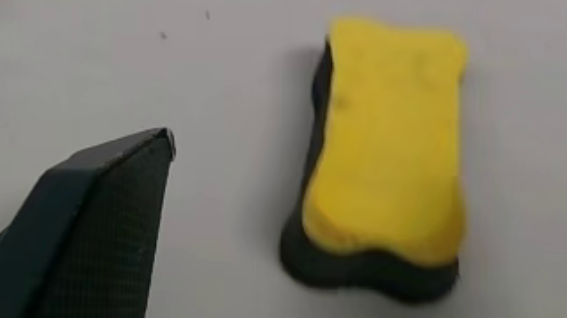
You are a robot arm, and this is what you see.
Query: Could you tell me the width of the eraser? Measure in m. No need to be exact.
Result: 0.03 meters
